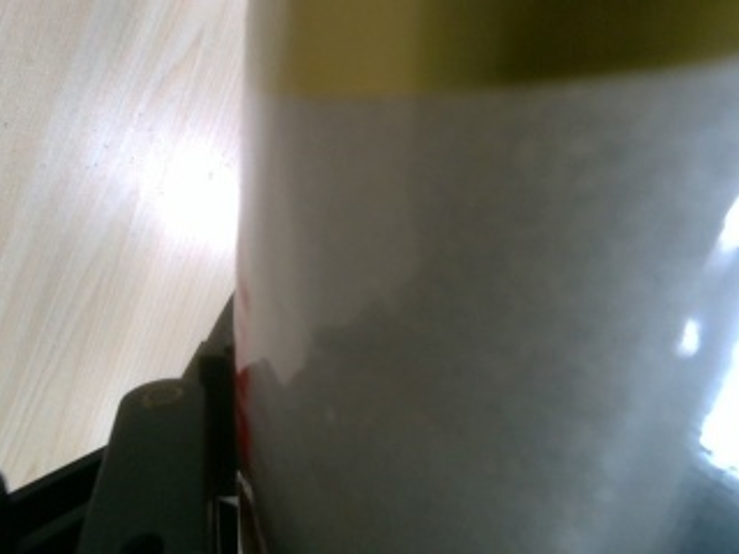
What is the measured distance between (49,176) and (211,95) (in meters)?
0.123

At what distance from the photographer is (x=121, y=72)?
0.697 ft

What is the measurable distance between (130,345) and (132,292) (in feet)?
0.121

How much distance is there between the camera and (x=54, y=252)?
20.7 centimetres

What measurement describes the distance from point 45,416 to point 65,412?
15 mm

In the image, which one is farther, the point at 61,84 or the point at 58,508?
the point at 61,84

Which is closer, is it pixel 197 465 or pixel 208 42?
pixel 197 465

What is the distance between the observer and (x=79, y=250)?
8.76 inches

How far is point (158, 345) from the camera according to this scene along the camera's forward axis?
1.044 feet

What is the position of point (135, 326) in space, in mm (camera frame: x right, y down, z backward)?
(-138, 29, -287)

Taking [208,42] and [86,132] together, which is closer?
[86,132]

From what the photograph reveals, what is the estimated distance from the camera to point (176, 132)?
26.8 centimetres

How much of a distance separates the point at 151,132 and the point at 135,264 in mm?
72

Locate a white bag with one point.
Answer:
(497,303)

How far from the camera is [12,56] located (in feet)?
0.522

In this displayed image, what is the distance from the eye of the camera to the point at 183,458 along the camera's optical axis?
6.0cm

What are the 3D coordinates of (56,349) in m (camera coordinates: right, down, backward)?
(-0.147, 0.034, -0.227)

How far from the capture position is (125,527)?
0.160ft
